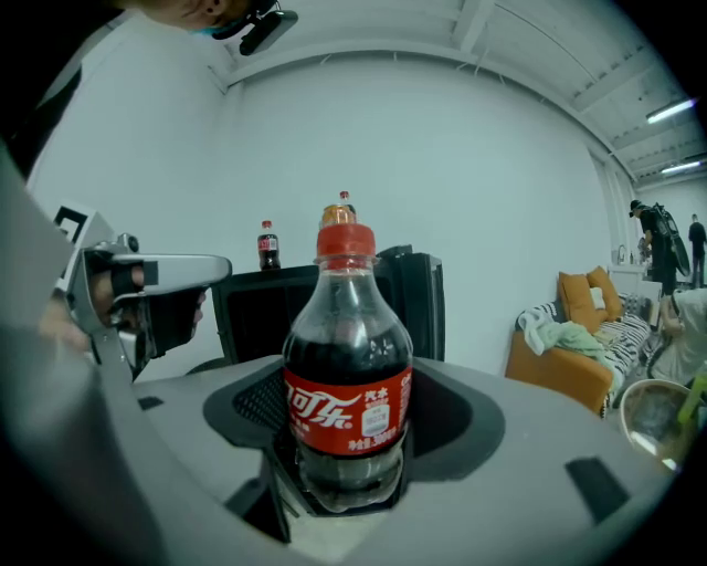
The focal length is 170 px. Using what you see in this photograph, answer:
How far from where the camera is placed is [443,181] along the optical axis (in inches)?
30.71

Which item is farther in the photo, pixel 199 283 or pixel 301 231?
pixel 301 231

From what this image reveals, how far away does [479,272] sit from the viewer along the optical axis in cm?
80.1

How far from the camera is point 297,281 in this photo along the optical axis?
290 mm

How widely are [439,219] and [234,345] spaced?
0.975 m

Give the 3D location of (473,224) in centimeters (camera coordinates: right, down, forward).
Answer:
(67.9, -29.9, 78.7)

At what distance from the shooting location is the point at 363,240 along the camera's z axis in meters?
0.069

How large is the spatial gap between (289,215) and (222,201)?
0.488 m

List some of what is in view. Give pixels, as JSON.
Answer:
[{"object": "orange sofa", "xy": [576, 359]}]

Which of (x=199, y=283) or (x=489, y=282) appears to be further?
(x=489, y=282)

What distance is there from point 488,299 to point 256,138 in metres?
1.737

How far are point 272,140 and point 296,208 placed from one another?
0.518m

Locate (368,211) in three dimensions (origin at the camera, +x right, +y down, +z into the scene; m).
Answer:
(0.086, -0.341, 0.813)

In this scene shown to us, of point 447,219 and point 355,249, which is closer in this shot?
point 355,249

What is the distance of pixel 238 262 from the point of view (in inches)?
33.66

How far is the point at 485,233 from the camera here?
78.6 centimetres

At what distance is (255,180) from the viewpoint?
32.30 inches

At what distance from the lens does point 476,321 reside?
0.816m
